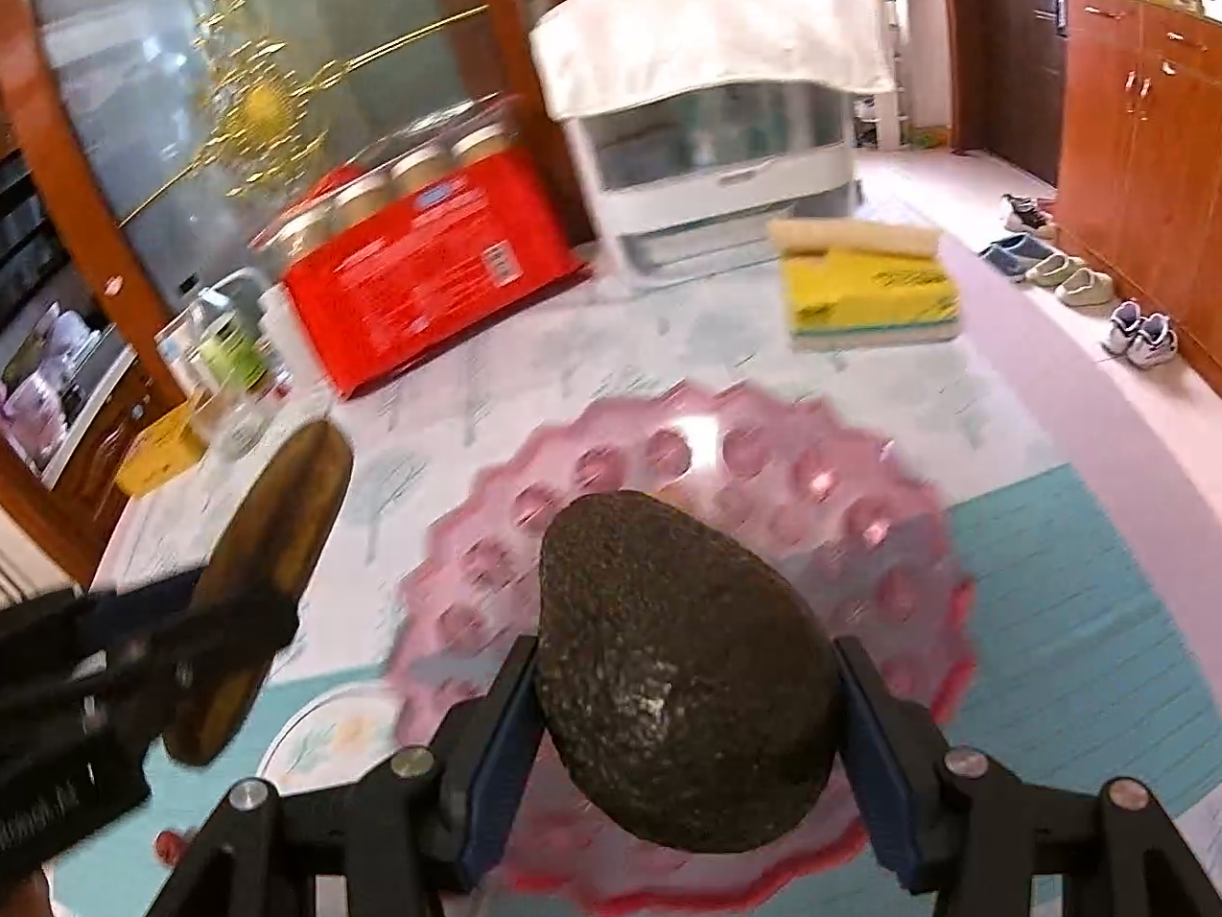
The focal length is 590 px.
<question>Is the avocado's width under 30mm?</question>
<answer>no</answer>
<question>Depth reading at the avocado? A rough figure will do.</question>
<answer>I'd estimate 85mm.</answer>
